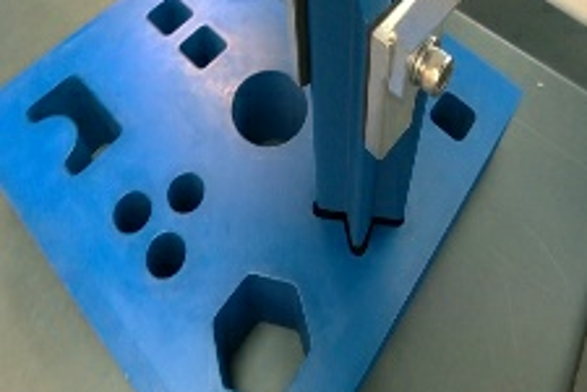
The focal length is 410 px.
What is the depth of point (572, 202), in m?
0.278
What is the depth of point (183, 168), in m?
0.215
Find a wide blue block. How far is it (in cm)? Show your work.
Location: (160, 158)
Opposite edges: (26, 73), (397, 316)
Size in pixels = √((397 - 26)² + (316 - 73)²) = 443 px
Real size ≈ 23.6 cm
Distance = focal length × real size / size in pixels = 410 × 23.6 / 443 = 21.8 cm
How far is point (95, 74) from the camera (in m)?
0.241
